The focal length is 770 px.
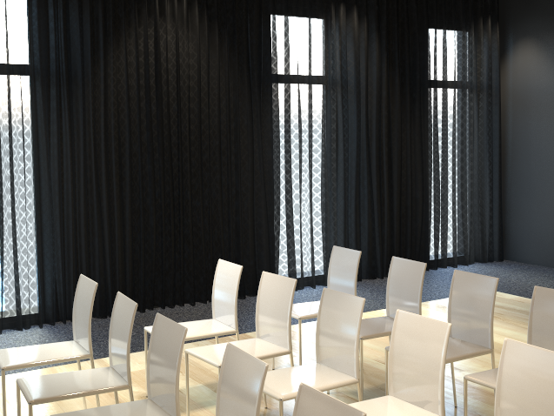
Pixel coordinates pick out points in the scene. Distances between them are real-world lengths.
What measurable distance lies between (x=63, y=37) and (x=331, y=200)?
3.30 metres

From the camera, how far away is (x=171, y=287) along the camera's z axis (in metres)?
7.70

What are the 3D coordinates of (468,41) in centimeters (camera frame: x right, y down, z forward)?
(241, -210, 952)

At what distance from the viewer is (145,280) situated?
7.69 metres

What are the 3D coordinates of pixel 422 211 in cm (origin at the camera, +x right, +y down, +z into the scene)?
(175, 5, 919)

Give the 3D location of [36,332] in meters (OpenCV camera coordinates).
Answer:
(-2.11, 1.10, 7.03)

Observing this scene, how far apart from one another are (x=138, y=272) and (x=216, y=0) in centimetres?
280

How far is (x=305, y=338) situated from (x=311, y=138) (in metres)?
2.60

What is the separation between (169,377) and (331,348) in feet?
3.24

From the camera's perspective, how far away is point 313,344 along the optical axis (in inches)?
251

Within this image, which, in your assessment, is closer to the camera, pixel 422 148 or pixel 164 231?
pixel 164 231

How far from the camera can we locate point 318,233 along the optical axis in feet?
28.3

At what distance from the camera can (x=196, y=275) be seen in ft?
26.0

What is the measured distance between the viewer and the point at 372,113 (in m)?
8.83

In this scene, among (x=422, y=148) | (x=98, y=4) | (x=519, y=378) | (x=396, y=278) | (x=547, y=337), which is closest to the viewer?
(x=519, y=378)

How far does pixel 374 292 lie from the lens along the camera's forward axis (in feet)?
27.3

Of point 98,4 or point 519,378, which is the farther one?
point 98,4

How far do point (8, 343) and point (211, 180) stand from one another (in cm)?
248

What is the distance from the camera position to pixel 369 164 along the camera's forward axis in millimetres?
8781

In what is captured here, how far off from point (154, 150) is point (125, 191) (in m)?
0.49

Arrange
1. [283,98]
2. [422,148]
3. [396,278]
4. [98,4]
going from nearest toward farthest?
[396,278], [98,4], [283,98], [422,148]

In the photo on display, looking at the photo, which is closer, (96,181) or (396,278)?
(396,278)

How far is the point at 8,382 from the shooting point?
563cm
